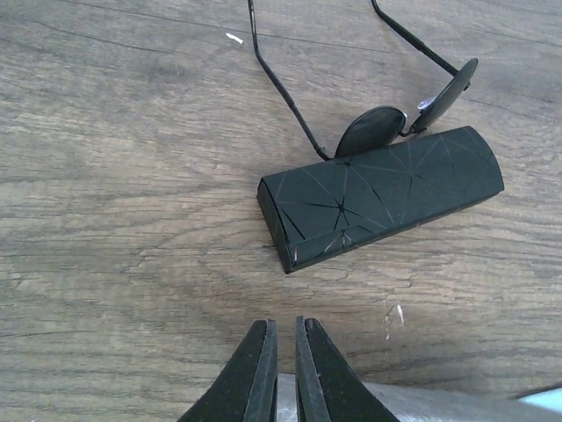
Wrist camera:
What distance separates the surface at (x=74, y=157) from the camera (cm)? 20.9 centimetres
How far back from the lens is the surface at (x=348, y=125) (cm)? 26.1 centimetres
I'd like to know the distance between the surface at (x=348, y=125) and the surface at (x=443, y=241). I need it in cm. 11.0 centimetres
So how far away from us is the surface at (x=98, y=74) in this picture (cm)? 23.1 centimetres
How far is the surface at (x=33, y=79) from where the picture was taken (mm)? 220 millimetres
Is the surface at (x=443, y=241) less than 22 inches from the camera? yes
